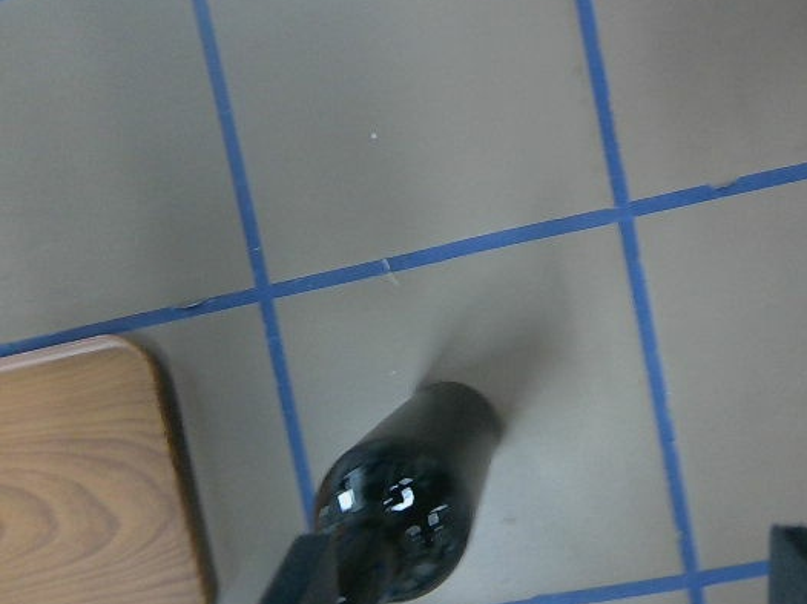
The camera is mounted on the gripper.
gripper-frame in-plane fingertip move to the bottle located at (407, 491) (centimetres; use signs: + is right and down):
-5, 4
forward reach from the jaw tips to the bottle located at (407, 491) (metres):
0.14
